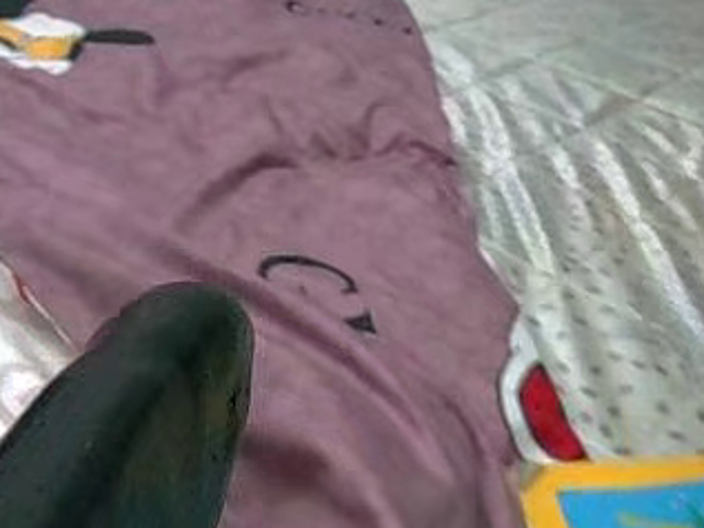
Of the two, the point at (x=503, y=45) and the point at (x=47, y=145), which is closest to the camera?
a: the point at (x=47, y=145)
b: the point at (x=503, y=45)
a: the point at (x=47, y=145)
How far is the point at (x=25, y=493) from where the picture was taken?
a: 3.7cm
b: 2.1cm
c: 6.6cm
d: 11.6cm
c: 6.6cm
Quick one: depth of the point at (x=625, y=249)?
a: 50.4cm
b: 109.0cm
a: 50.4cm
